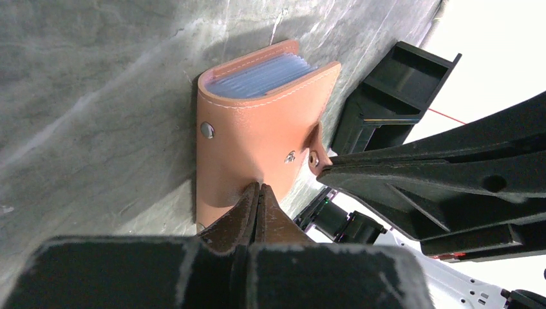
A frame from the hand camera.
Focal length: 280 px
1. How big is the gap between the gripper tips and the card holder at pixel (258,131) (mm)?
45 millimeters.
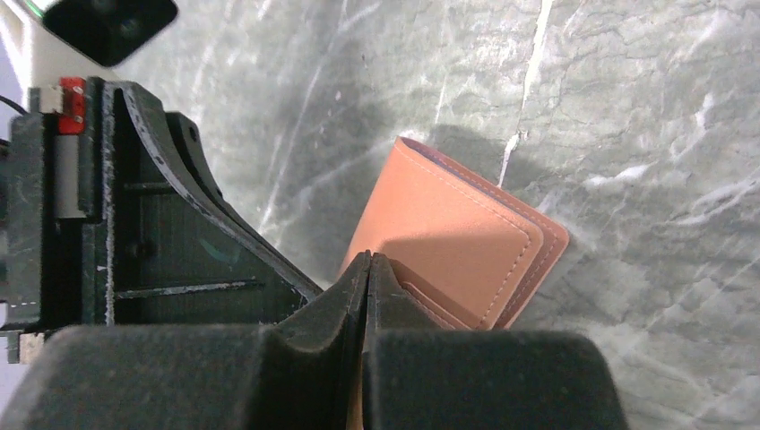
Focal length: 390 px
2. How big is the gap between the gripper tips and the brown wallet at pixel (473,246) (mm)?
44 millimeters.
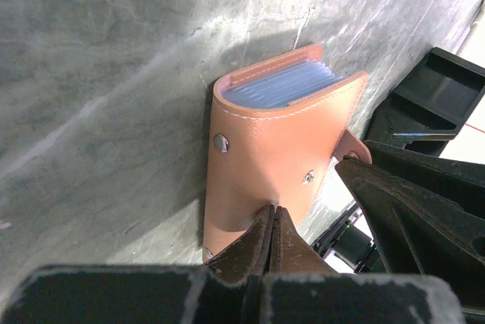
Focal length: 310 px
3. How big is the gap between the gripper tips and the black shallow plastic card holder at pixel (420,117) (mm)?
222 millimeters.
